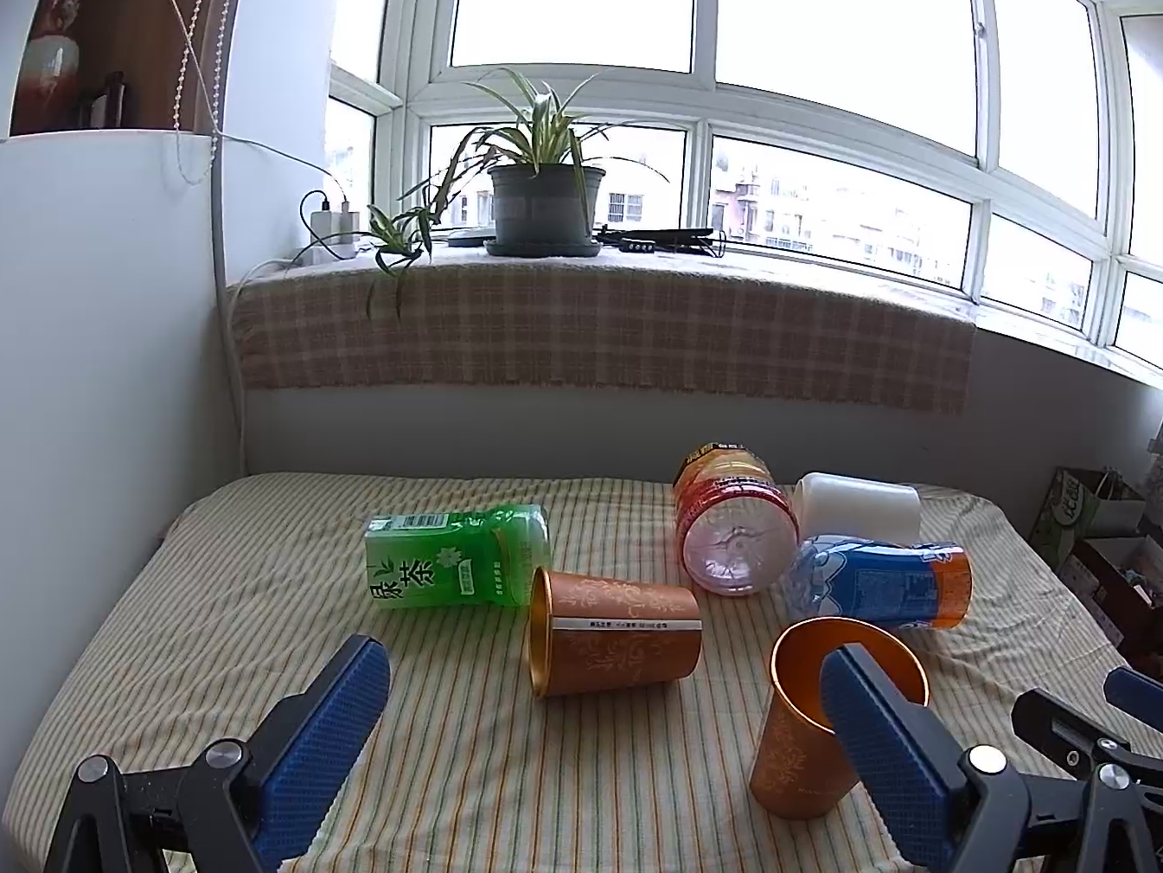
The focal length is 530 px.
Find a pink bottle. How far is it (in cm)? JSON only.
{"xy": [732, 536], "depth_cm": 34.6}
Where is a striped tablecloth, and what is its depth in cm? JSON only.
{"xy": [443, 770], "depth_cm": 22.9}
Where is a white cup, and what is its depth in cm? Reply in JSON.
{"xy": [858, 506], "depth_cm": 35.8}
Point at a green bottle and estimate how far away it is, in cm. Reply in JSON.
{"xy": [456, 567], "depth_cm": 31.0}
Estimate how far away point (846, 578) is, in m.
0.29
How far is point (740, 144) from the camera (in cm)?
108.6
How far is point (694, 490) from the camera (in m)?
0.36
